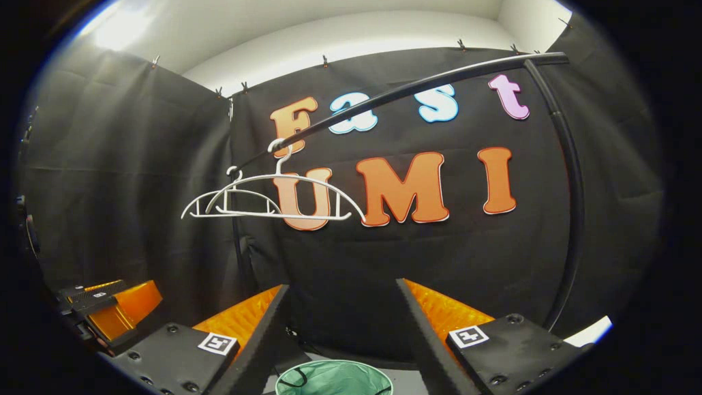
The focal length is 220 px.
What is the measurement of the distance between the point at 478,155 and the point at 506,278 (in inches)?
24.80

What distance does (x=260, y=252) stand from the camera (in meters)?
1.08

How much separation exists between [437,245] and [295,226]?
0.67m

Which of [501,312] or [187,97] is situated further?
[187,97]

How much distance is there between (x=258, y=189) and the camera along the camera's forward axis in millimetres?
1108

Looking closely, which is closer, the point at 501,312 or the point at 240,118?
the point at 501,312

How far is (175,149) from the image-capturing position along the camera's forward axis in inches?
30.12

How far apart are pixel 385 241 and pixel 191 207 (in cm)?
89.8

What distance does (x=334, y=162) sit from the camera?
3.159 feet

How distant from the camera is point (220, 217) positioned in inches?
39.22

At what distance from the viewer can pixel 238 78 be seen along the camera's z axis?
167.6 cm

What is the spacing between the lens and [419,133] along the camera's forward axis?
873mm

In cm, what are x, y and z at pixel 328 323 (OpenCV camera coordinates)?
(-10.0, 72.2, 93.2)

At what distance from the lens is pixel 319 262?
971 mm

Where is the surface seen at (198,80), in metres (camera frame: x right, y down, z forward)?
(-1.864, -1.651, 1.846)

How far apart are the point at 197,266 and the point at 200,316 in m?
0.28

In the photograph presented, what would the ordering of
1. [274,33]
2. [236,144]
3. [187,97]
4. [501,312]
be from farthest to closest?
[274,33], [236,144], [187,97], [501,312]
